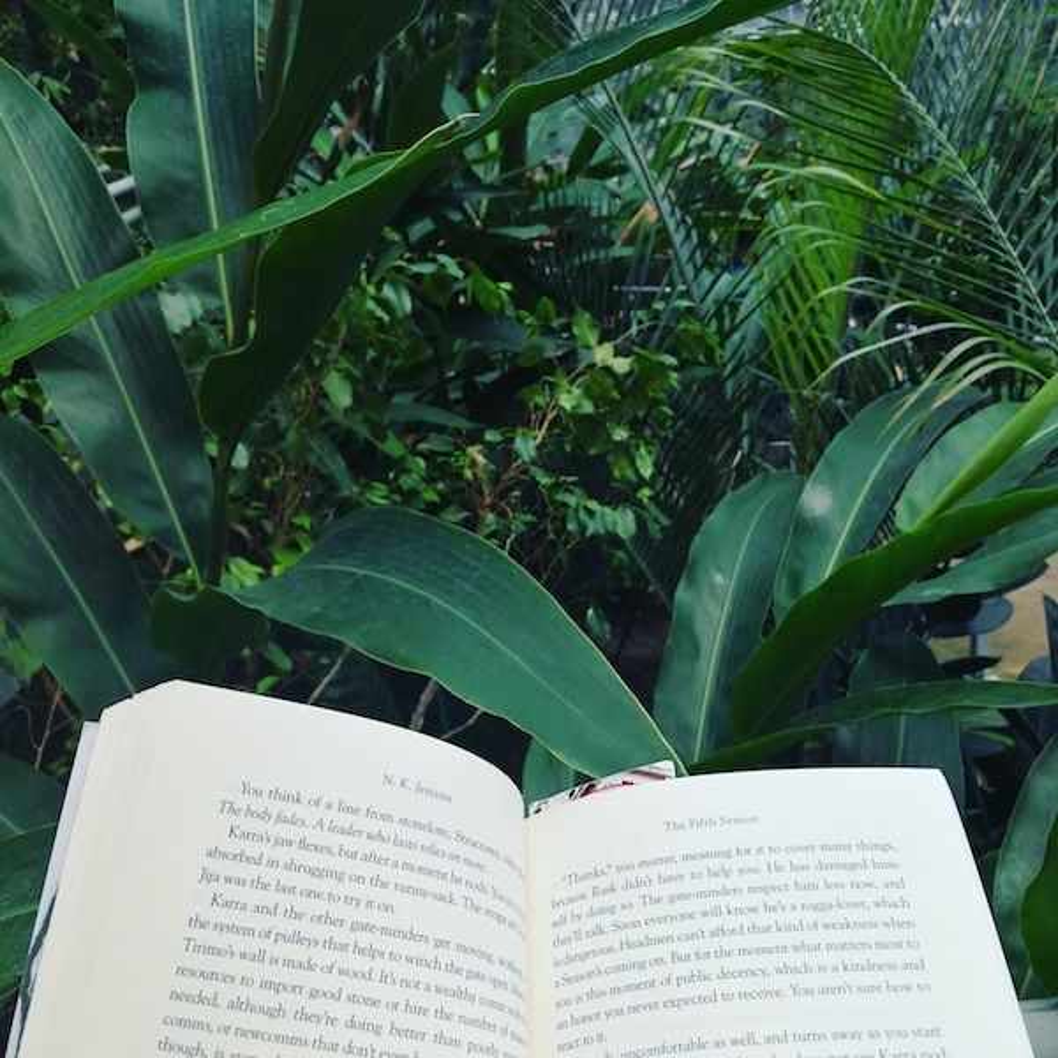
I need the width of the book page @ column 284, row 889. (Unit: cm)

12

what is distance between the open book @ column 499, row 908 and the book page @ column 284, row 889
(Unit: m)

0.06

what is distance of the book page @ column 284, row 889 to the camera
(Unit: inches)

17

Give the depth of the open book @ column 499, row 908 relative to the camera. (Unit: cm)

46

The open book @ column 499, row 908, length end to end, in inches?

10

